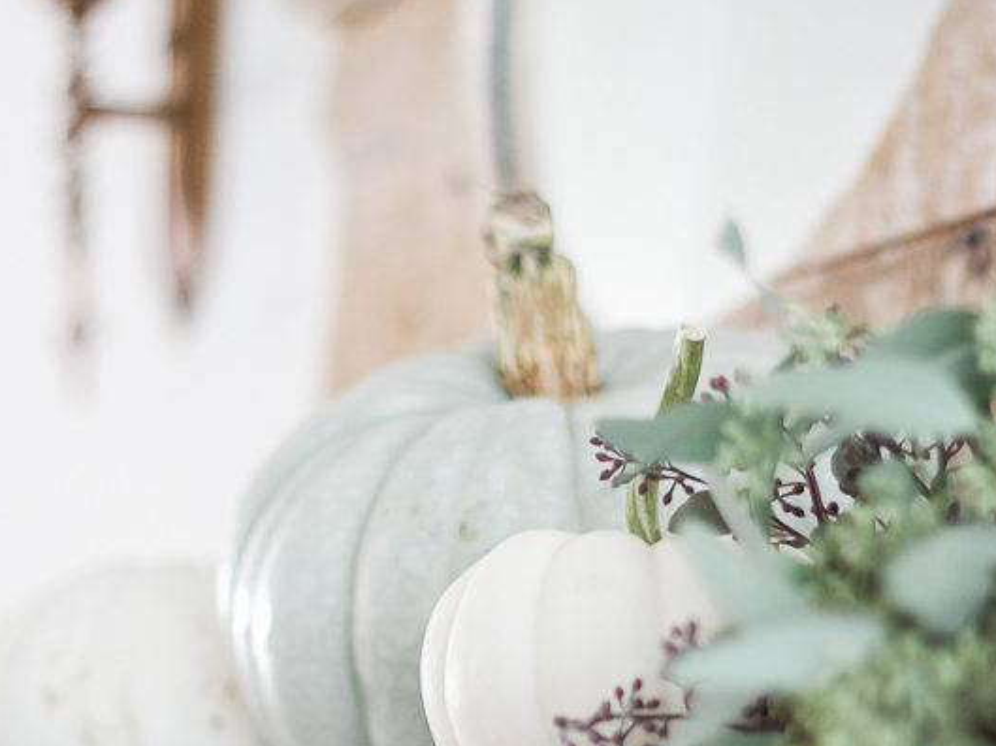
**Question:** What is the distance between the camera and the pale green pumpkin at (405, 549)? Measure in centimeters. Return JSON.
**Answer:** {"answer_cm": 85.6}

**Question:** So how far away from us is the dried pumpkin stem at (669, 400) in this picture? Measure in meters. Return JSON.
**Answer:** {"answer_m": 0.769}

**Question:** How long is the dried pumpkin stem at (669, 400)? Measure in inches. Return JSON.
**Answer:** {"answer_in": 2.7}

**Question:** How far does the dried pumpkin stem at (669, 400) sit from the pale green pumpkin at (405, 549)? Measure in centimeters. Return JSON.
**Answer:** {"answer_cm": 13.2}

